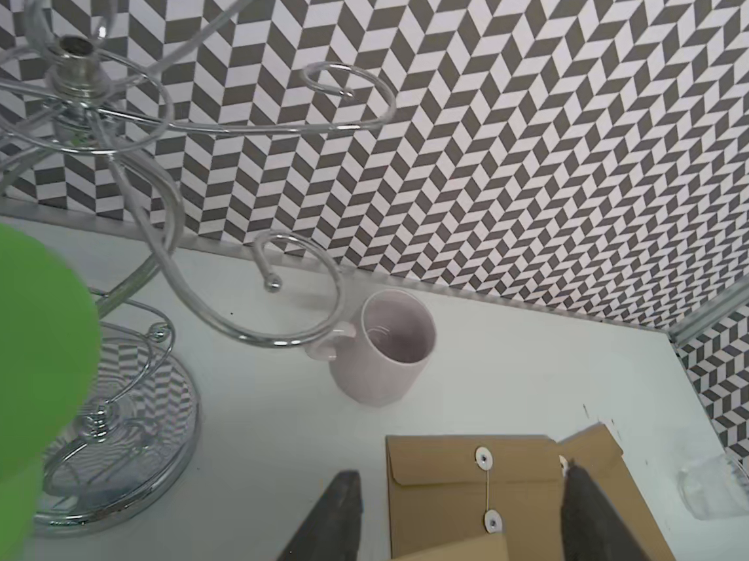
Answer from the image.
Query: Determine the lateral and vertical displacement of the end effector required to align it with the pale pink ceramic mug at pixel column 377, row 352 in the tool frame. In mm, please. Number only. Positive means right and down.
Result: [-64, 223]
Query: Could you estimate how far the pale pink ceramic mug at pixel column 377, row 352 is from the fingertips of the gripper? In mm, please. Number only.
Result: 371
